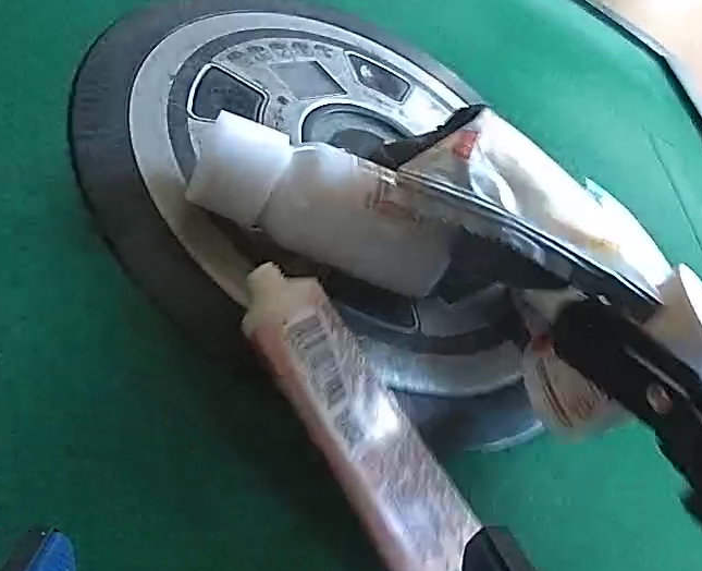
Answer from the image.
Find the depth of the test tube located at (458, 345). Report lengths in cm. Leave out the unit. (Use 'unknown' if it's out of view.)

unknown

Where in the image do you see a flat white tube, and how far from the camera (in cm)? (Use 'unknown' if it's out of view.)

(360, 433), 16.7 cm

